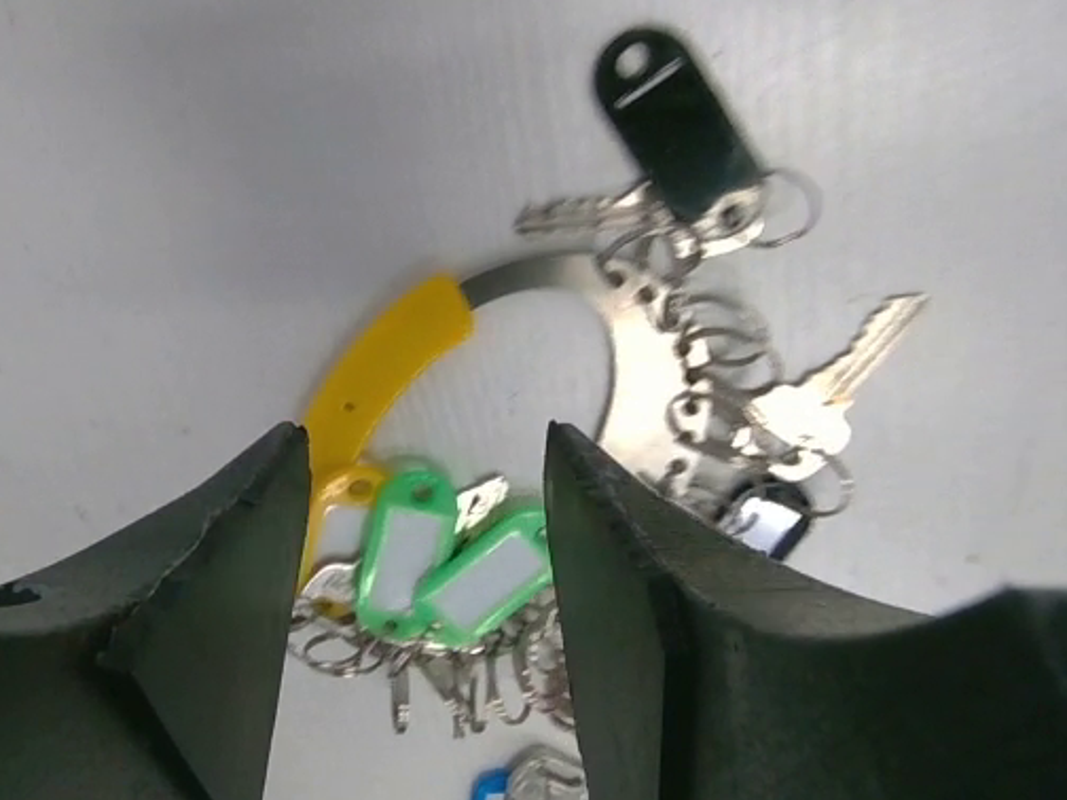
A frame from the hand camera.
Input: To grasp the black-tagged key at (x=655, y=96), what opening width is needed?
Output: 2.0 centimetres.
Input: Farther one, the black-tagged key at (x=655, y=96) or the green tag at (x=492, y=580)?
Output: The green tag.
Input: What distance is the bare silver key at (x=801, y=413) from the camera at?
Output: 19.9 centimetres.
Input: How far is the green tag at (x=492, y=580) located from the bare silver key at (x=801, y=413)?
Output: 8.9 centimetres.
